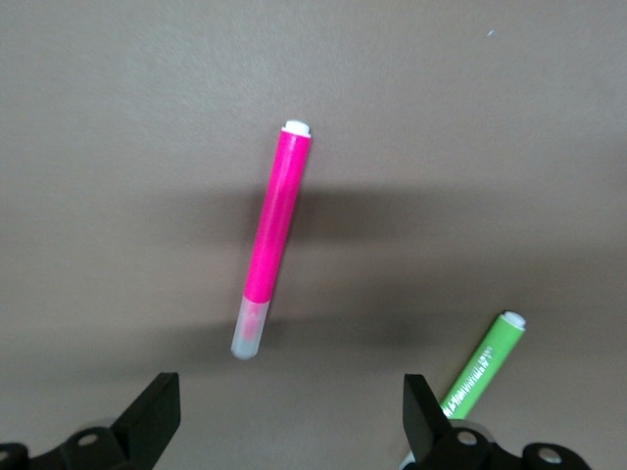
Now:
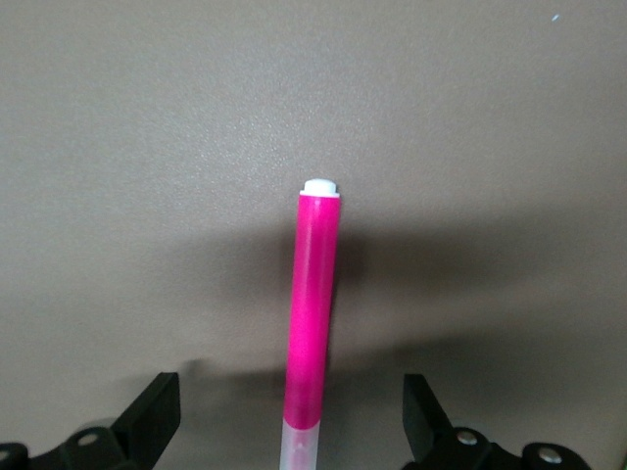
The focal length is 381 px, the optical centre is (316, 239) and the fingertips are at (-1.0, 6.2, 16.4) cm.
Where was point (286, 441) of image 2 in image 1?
[243, 311]
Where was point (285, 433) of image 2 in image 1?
[244, 305]
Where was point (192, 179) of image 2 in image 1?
[198, 103]
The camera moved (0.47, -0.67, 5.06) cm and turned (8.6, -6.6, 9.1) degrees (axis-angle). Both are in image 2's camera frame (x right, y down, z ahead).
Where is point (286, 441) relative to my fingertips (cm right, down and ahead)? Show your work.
In image 1: (243, 311)
Lens distortion: small
With the camera's turn undone = (243, 311) rotated by (-8.6, 6.6, -9.1) degrees = (303, 378)
Disparity in y = 378 - 441 = -63 px
Pixels from centre = 378 - 239 = 139 px
Depth = (focal length × move down - pixels from centre × move ahead) / disparity = (381 × (-0.67) - 139 × 5.06) / (-63) = (-255.27 - 703.34) / (-63) = -958.61 / (-63) = 15.2 cm
Right of the camera = (x - centre x) × depth / focal length = (286 - 316) × 15.2 / 381 = -1.2 cm
Down from the camera = (y - centre y) × depth / focal length = (441 - 239) × 15.2 / 381 = 8.1 cm
From the fingertips = (right, down, depth) - fingertips = (-1.2, 8.1, 15.2) - (-1.0, 6.2, 16.4) = (-0.2, 1.9, -1.2) cm
Between the fingers? maybe
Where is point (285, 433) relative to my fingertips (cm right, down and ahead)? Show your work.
In image 1: (244, 305)
Lens distortion: small
With the camera's turn undone = (244, 305) rotated by (-8.6, 6.6, -9.1) degrees = (303, 372)
Disparity in y = 372 - 433 = -61 px
Pixels from centre = 372 - 239 = 133 px
Depth = (focal length × move down - pixels from centre × move ahead) / disparity = (381 × (-0.67) - 133 × 5.06) / (-61) = (-255.27 - 672.98) / (-61) = -928.25 / (-61) = 15.2 cm
Right of the camera = (x - centre x) × depth / focal length = (285 - 316) × 15.2 / 381 = -1.2 cm
Down from the camera = (y - centre y) × depth / focal length = (433 - 239) × 15.2 / 381 = 7.7 cm
From the fingertips = (right, down, depth) - fingertips = (-1.2, 7.7, 15.2) - (-1.0, 6.2, 16.4) = (-0.2, 1.5, -1.2) cm
Between the fingers? maybe
